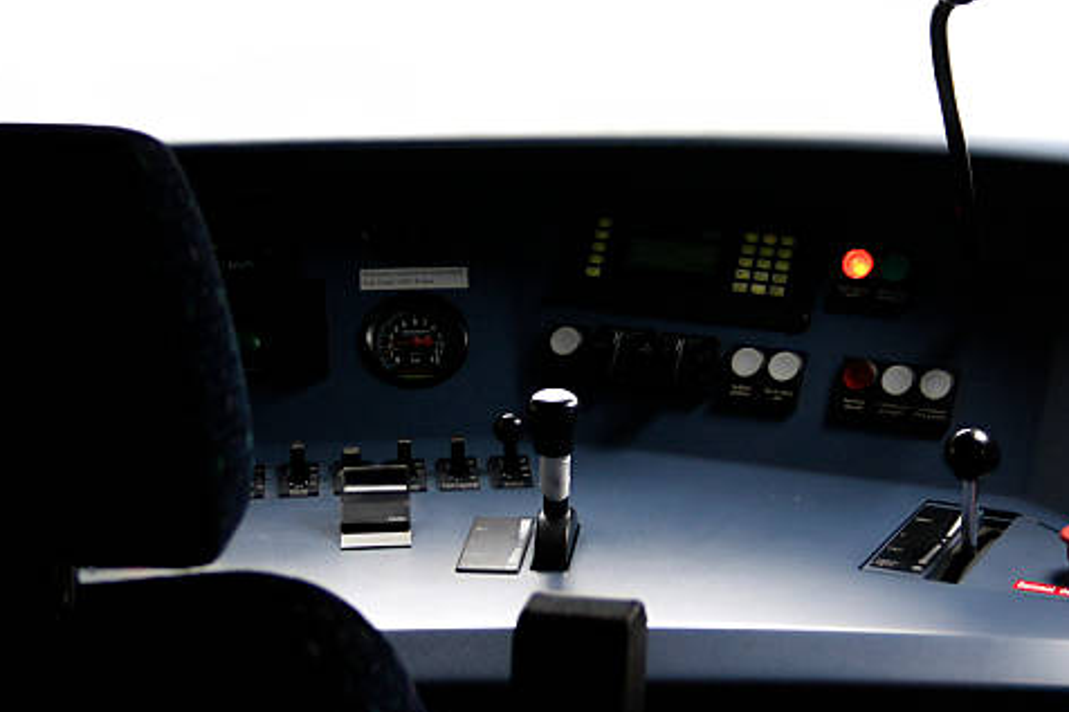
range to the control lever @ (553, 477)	73 in
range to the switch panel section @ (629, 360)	82 in
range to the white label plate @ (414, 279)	84 in
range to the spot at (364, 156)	82 in
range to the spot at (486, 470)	80 in
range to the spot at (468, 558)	72 in
